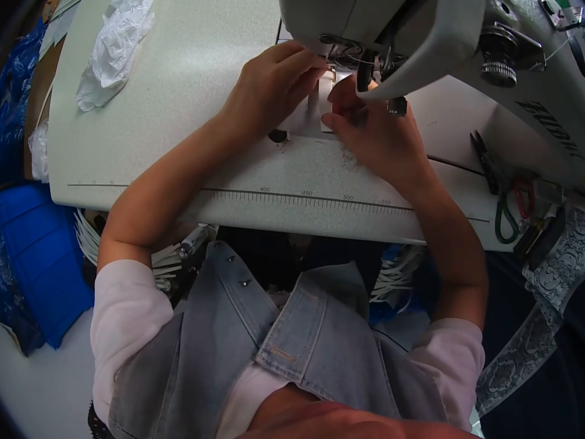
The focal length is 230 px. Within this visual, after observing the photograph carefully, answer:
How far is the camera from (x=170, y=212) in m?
0.229

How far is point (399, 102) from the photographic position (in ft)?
0.395

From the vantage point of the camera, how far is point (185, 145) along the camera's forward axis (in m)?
0.211

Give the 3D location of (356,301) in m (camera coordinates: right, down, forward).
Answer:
(0.129, 0.168, 0.440)

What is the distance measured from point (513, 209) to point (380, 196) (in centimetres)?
25.8

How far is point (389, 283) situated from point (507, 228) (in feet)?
2.029

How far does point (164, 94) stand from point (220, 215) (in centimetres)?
18.2

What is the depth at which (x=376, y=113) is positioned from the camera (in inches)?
6.84

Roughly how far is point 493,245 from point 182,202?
46.8 cm

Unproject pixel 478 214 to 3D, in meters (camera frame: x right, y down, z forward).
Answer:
(0.279, -0.009, 0.264)

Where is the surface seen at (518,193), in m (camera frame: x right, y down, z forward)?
(0.369, -0.045, 0.237)

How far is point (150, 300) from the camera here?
0.679 feet

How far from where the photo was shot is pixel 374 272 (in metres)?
0.473

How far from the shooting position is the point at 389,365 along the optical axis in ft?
0.679

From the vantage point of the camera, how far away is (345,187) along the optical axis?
267 millimetres

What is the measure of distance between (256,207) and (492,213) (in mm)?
360

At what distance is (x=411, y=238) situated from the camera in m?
0.287
